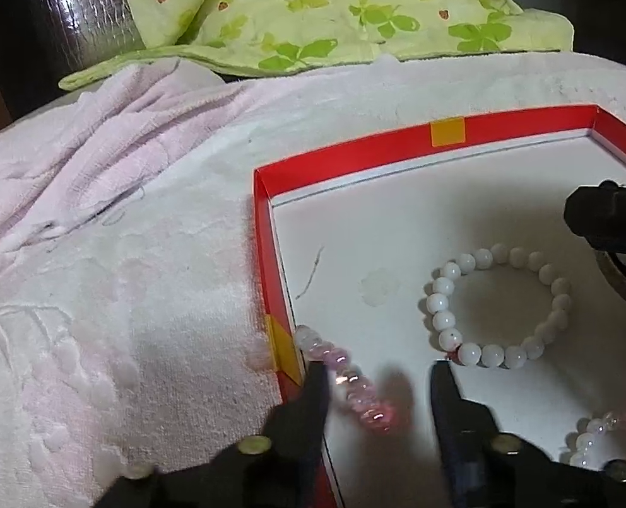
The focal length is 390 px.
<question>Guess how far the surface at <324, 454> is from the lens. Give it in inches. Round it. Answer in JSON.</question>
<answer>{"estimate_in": 5}</answer>
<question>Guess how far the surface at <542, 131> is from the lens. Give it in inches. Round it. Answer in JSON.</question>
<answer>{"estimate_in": 9}</answer>
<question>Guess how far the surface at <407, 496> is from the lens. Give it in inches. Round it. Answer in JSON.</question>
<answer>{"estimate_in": 4}</answer>
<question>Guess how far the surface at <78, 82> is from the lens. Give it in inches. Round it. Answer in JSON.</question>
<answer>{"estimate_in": 18}</answer>
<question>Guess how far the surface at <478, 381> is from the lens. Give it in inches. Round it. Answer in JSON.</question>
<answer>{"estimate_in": 5}</answer>
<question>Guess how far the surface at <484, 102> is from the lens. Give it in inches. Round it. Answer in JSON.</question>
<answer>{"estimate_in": 12}</answer>
